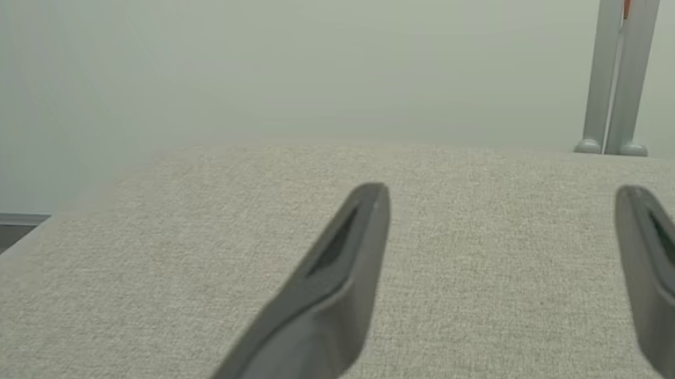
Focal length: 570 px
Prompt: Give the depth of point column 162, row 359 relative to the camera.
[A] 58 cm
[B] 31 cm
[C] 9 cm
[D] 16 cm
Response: B

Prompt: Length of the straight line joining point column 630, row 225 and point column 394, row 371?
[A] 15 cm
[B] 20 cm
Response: B

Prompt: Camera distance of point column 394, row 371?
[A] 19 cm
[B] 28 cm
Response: B

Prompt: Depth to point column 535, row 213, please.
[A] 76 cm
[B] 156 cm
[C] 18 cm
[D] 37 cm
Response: D

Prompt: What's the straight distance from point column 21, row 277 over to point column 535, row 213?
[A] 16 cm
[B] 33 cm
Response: B

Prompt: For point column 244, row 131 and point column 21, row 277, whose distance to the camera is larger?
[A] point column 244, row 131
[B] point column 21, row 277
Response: A

